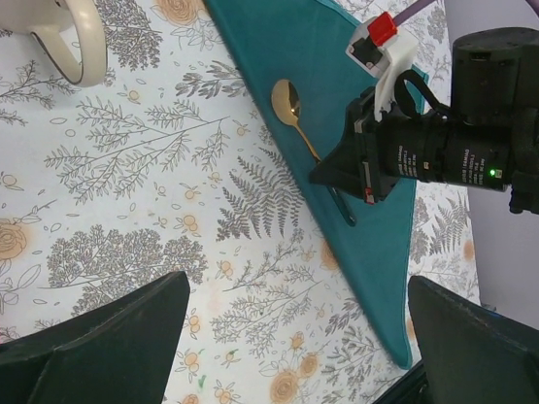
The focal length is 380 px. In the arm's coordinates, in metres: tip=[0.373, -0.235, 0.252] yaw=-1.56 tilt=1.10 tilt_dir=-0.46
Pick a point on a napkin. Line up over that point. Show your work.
Napkin: pixel (279, 39)
Going straight down, the gripper lands at: (117, 265)
Error right in the image ~ 0.157 m
Error up in the image ~ 0.247 m
Image right, in the arm's axes = (cos(yaw), sin(yaw)) = (cos(-1.56), sin(-1.56)) = (0.011, -1.000)
Image up, in the arm's axes = (-sin(yaw), cos(yaw)) = (1.000, 0.011)
Move = error right * image right + error up * image up = 0.157 * (0.011, -1.000) + 0.247 * (1.000, 0.011) = (0.249, -0.154) m
Target = tip + move = (0.373, -0.235) + (0.249, -0.154) = (0.622, -0.389) m
Distance to move = sqrt(0.249**2 + (-0.154)**2) = 0.293 m
Lined up to begin with (within 0.02 m)? 0.293 >= 0.02, so no
